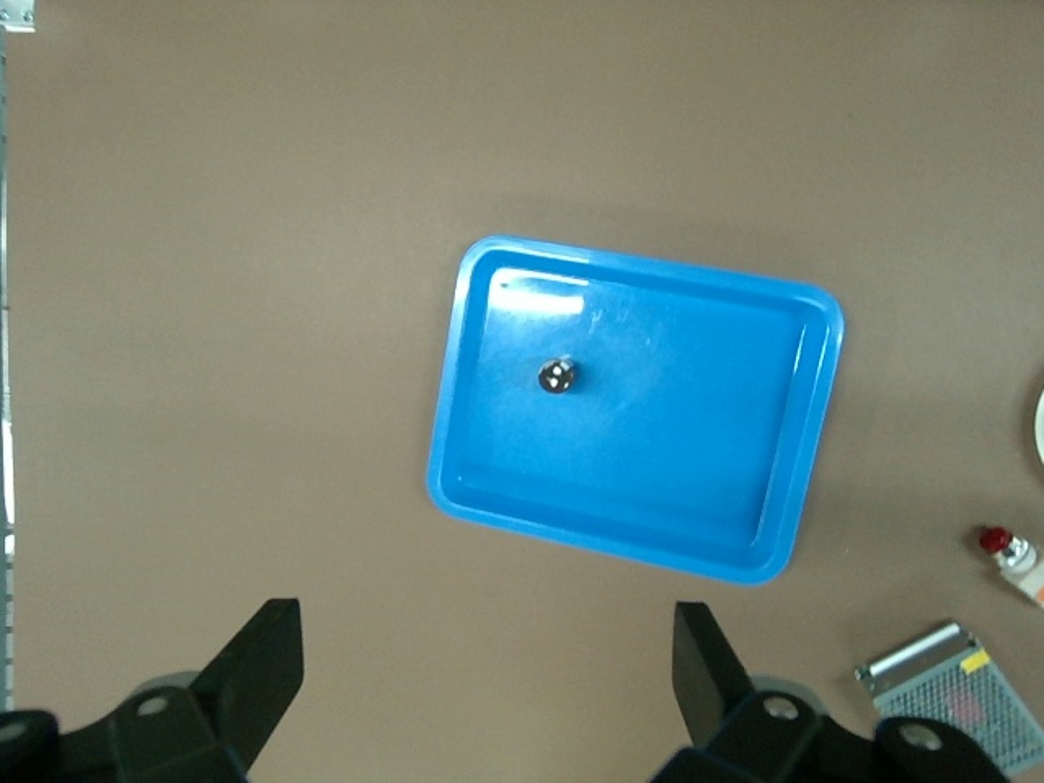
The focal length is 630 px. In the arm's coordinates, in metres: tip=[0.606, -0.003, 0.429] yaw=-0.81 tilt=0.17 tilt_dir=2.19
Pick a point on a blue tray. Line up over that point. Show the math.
Blue tray: pixel (672, 455)
Spot straight below the gripper: (595, 433)
Offset right in the picture ≈ 0.071 m
Offset up in the picture ≈ -0.021 m
Picture right, in the arm's axes = (cos(yaw), sin(yaw)) = (cos(-0.81), sin(-0.81)) = (0.689, -0.724)
Picture up, in the arm's axes = (-sin(yaw), cos(yaw)) = (0.724, 0.689)
Move = offset right × picture right + offset up × picture up = 0.071 × (0.689, -0.724) + (-0.021) × (0.724, 0.689) = (0.034, -0.066) m
Target = tip + move = (0.606, -0.003) + (0.034, -0.066) = (0.640, -0.069) m
Length of the move = √(0.034² + (-0.066)²) = 0.074 m
Lined up before moving (within 0.02 m)? 0.074 ≥ 0.02, so no
